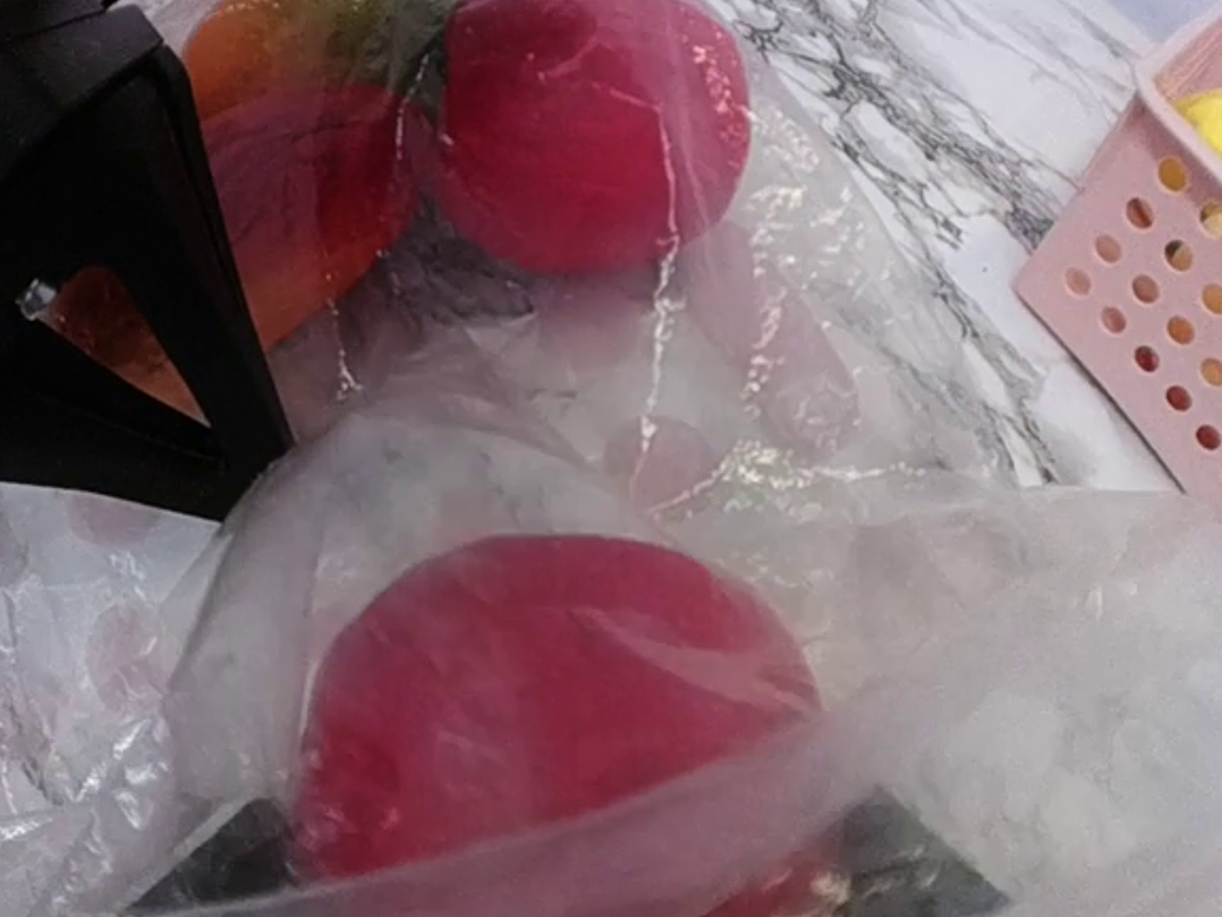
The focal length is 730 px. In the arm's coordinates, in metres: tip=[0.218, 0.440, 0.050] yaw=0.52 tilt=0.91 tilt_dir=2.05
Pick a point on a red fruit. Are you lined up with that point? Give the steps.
Red fruit: at (595, 113)
Spot straight below the gripper: (551, 824)
Offset right in the image: about 0.006 m
Offset up in the image: about 0.114 m
Image right, in the arm's axes = (cos(yaw), sin(yaw)) = (cos(0.52), sin(0.52)) = (0.868, 0.497)
Image up, in the arm's axes = (-sin(yaw), cos(yaw)) = (-0.497, 0.868)
Move = offset right * image right + offset up * image up = 0.006 * (0.868, 0.497) + 0.114 * (-0.497, 0.868) = (-0.051, 0.102) m
New position = tip + move = (0.218, 0.440) + (-0.051, 0.102) = (0.167, 0.542) m
Distance to move = sqrt((-0.051)^2 + 0.102^2) = 0.114 m
Lined up (within 0.02 m)? 0.114 >= 0.02, so no
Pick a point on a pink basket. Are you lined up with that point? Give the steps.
Pink basket: at (1138, 272)
Spot straight below the gripper: (551, 824)
Offset right in the image: about 0.151 m
Offset up in the image: about 0.112 m
Image right, in the arm's axes = (cos(yaw), sin(yaw)) = (cos(0.52), sin(0.52)) = (0.868, 0.497)
Image up, in the arm's axes = (-sin(yaw), cos(yaw)) = (-0.497, 0.868)
Move = offset right * image right + offset up * image up = 0.151 * (0.868, 0.497) + 0.112 * (-0.497, 0.868) = (0.075, 0.172) m
New position = tip + move = (0.218, 0.440) + (0.075, 0.172) = (0.293, 0.612) m
Distance to move = sqrt(0.075^2 + 0.172^2) = 0.188 m
Lined up (within 0.02 m)? 0.188 >= 0.02, so no
